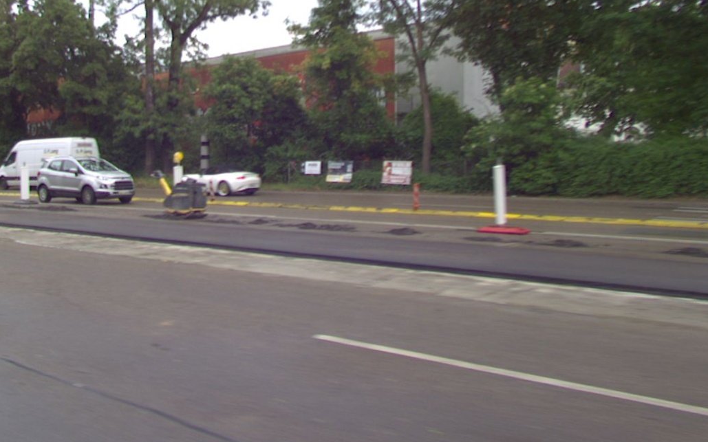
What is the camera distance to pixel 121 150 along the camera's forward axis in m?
34.4

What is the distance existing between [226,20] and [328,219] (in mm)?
25698

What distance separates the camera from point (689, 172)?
21.6 meters

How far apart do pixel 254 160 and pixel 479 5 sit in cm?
1174

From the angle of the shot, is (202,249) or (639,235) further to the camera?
(639,235)

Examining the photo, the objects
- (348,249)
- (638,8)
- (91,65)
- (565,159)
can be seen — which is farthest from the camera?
(91,65)

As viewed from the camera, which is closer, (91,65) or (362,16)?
(362,16)

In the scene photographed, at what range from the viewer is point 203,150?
112ft

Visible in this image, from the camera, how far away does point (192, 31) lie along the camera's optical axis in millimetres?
35315

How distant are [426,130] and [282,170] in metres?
6.40

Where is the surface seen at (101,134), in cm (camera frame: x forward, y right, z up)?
(3609, -1393, 457)

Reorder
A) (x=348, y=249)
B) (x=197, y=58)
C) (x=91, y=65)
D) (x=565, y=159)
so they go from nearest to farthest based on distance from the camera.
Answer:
1. (x=348, y=249)
2. (x=565, y=159)
3. (x=91, y=65)
4. (x=197, y=58)

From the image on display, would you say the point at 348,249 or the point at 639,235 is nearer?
the point at 348,249

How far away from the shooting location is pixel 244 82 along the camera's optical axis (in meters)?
29.0

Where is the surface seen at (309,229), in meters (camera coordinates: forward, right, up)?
(13.90, -0.90, -0.17)

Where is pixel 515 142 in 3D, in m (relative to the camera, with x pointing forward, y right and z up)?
(23.61, 5.15, 2.53)

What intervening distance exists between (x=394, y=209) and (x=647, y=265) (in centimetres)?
1064

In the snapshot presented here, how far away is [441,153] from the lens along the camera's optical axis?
28.4 metres

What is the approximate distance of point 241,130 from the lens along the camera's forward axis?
29.7 metres

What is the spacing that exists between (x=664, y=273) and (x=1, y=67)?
35119mm

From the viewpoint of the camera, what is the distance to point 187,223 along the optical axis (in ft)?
50.1

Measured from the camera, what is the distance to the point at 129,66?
35393 mm

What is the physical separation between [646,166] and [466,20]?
327 inches
